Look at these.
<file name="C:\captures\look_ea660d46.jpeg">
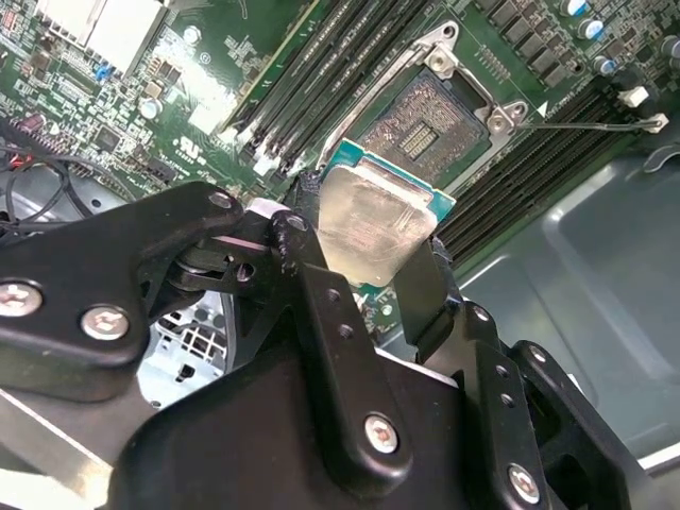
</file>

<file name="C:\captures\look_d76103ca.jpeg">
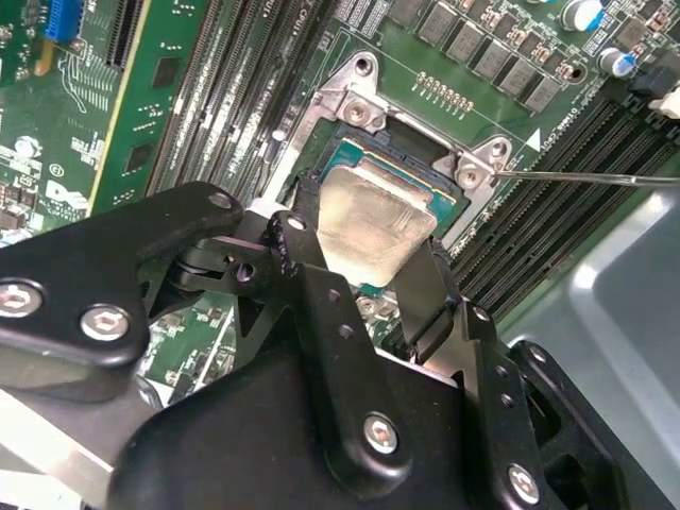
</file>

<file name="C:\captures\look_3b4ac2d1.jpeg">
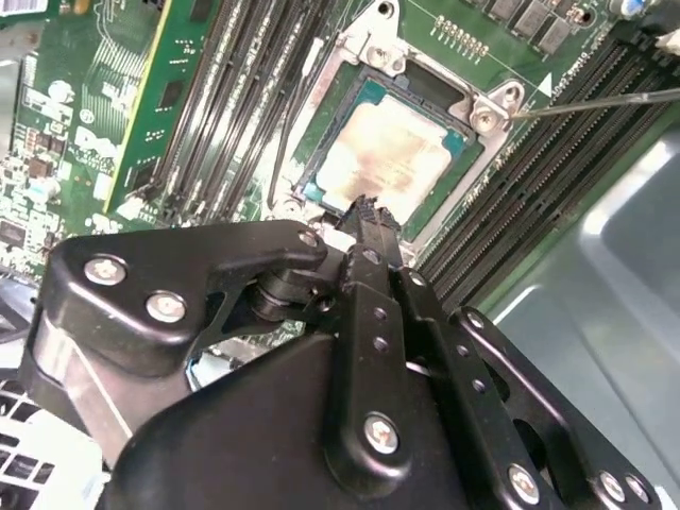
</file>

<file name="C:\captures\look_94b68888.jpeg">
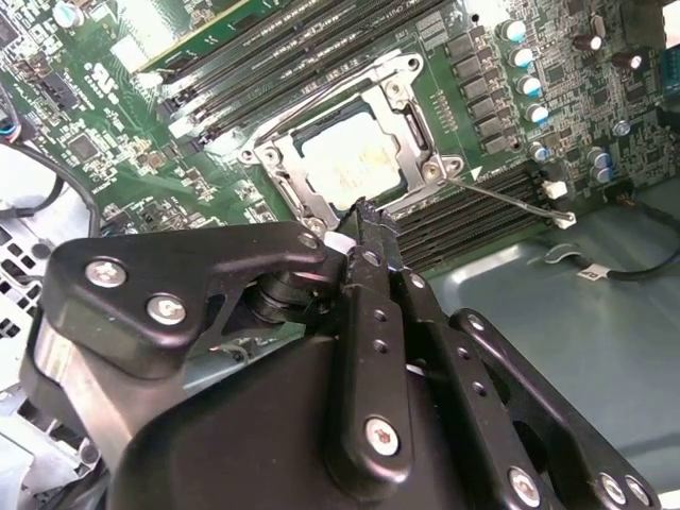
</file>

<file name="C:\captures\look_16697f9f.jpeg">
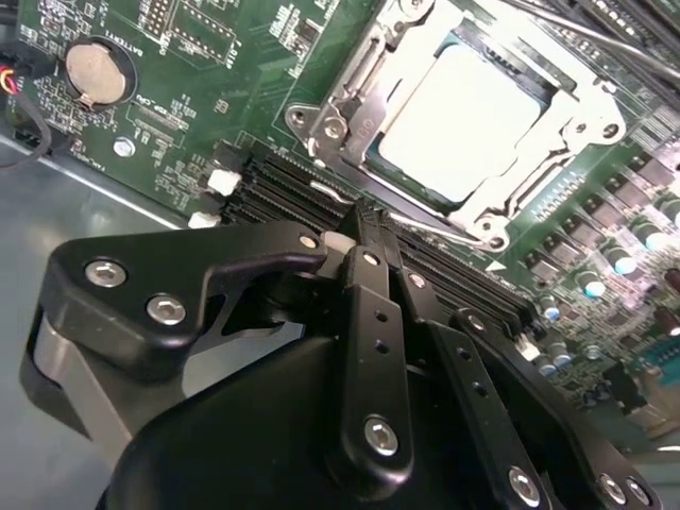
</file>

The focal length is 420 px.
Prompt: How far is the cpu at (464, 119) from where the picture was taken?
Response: 5.5 inches

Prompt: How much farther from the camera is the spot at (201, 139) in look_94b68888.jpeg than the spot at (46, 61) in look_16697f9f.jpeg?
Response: 2.4 inches

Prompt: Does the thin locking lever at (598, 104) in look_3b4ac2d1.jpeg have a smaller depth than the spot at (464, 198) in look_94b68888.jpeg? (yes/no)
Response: Yes

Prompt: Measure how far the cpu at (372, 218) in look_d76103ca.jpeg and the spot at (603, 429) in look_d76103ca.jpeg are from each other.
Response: 3.4 inches

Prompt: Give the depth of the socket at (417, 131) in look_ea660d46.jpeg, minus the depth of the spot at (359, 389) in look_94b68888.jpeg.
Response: 6.2 inches

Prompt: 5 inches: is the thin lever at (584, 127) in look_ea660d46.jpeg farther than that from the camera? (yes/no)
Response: Yes

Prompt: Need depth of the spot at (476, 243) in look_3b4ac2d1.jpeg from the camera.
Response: 7.4 inches

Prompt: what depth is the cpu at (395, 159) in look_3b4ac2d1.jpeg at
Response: 6.4 inches

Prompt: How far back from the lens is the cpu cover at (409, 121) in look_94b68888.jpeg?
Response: 8.1 inches

